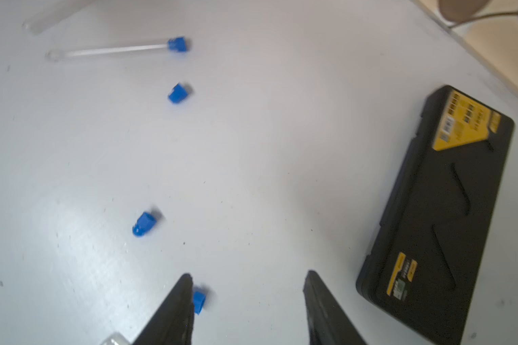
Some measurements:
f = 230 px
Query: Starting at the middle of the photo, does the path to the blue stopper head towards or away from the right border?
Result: away from
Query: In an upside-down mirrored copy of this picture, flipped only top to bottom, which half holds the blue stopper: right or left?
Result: left
